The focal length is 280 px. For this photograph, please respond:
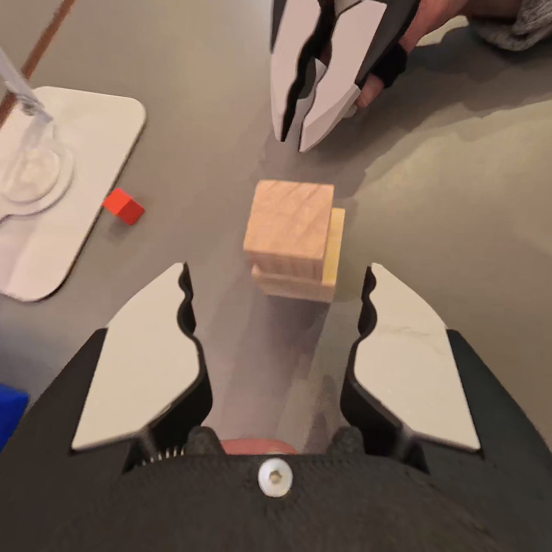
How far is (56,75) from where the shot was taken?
0.335m

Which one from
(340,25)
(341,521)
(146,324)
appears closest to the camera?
(341,521)

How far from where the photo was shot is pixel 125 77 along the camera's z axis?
31.6 cm

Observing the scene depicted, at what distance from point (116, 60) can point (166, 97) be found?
95 mm

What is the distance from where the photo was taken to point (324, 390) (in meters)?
0.190

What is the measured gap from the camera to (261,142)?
0.859ft

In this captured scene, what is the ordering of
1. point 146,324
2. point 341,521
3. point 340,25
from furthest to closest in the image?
1. point 340,25
2. point 146,324
3. point 341,521

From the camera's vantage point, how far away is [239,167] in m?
0.257

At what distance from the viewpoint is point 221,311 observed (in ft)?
0.717

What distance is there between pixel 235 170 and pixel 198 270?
0.099m

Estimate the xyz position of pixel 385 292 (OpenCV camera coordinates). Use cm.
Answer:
(4.0, 0.6, 10.2)

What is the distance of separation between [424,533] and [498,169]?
26.4 centimetres

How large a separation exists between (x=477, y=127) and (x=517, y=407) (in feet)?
0.832

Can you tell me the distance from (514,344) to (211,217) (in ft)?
0.799

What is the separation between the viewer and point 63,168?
0.279 meters

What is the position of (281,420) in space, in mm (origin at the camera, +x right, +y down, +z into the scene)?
(4, 100, 188)

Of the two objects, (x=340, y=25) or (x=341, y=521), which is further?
(x=340, y=25)

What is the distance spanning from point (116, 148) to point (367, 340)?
0.311m

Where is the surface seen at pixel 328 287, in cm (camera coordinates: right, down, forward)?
(3.0, 0.7, 16.1)

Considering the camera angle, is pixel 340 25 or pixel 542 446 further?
pixel 340 25

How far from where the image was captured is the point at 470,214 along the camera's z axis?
21.2 centimetres

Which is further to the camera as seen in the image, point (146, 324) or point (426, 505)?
point (146, 324)

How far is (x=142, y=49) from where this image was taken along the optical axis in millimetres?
325
